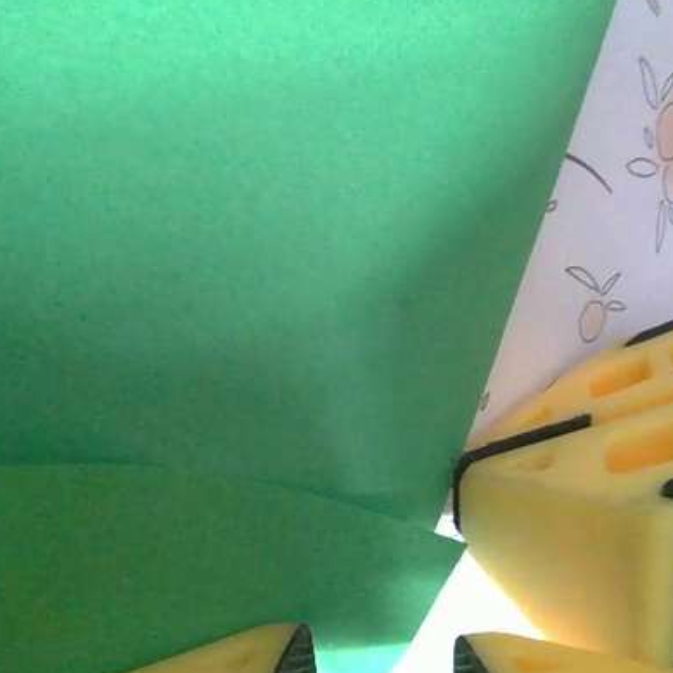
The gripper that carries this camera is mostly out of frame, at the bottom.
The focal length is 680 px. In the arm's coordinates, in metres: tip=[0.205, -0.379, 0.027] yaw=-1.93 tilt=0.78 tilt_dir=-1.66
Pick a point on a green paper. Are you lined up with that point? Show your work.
Green paper: at (2, 590)
Going straight down, the gripper lands at: (411, 652)
Gap right in the picture ≈ -0.046 m
Gap up in the picture ≈ 0.025 m
Picture right, in the arm's axes = (cos(yaw), sin(yaw)) = (cos(-1.93), sin(-1.93)) = (-0.352, -0.936)
Picture up, in the arm's axes = (-sin(yaw), cos(yaw)) = (0.936, -0.352)
Move = gap right × picture right + gap up × picture up = -0.046 × (-0.352, -0.936) + 0.025 × (0.936, -0.352) = (0.040, 0.034) m
Goal = tip + move = (0.205, -0.379) + (0.040, 0.034) = (0.245, -0.345) m
Distance to move = √(0.040² + 0.034²) = 0.052 m
Lined up (within 0.02 m)? 0.052 ≥ 0.02, so no
